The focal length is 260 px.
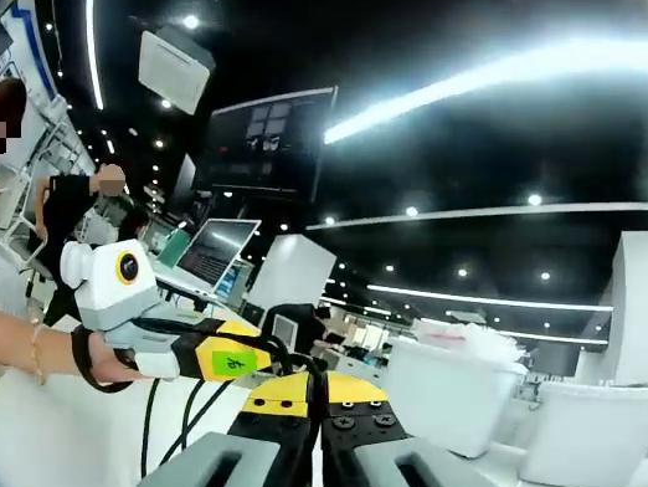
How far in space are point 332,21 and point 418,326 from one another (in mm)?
2152

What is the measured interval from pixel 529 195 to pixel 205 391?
126.90 inches

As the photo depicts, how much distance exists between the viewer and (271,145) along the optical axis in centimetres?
77.7

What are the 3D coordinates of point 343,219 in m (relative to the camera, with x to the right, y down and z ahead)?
(0.339, -0.427, 4.604)

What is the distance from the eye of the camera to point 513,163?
2042mm

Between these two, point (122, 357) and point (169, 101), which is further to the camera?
point (169, 101)

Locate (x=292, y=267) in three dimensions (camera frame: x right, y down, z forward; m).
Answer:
(-0.639, 0.490, 5.284)

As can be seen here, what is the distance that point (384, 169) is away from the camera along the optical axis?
10.171 ft

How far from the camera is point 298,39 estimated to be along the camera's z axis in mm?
1748

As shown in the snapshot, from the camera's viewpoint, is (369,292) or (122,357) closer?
(122,357)

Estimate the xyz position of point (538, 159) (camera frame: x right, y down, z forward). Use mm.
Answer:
(2060, -816, 1807)

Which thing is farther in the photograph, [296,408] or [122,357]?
[122,357]

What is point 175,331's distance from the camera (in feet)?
0.603

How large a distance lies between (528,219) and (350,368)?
9.383 ft

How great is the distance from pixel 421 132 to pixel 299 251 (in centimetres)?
366.0

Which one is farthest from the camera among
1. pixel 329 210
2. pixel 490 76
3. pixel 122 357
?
pixel 329 210

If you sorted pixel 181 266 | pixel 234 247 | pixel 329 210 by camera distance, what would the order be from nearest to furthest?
pixel 234 247
pixel 181 266
pixel 329 210

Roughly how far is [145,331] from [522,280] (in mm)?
5055

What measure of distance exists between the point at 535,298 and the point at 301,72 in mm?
5466

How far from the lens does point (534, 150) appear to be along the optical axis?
1758mm

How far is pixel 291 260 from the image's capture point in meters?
5.269

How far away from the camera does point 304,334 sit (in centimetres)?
318.5

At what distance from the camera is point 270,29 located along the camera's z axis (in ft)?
5.558
